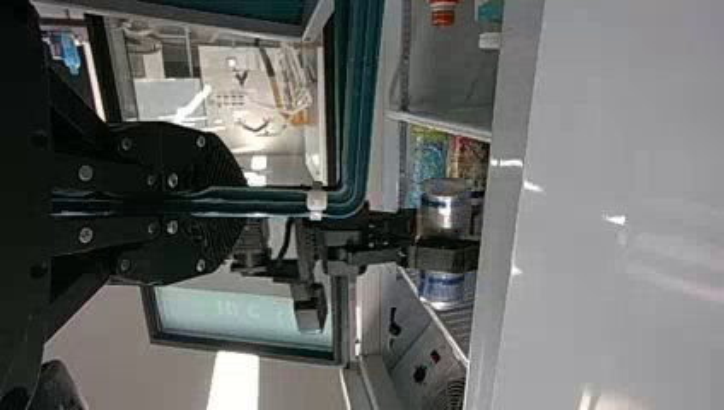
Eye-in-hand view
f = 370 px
Prompt: Estimate how far from the lens point (123, 96) is.
Response: 76 cm

Prompt: Estimate how far from the lens point (518, 74) is.
Response: 24 cm

Prompt: Estimate how far from the lens point (178, 328) is.
Response: 81 cm

Prompt: Estimate how far from the lens point (514, 299) is.
Response: 28 cm

Prompt: Estimate how far from the lens point (625, 65) is.
Response: 23 cm

Prompt: Estimate how far from the lens point (586, 210) is.
Response: 25 cm

Prompt: camera to point (514, 202) distance pls
Response: 26 cm

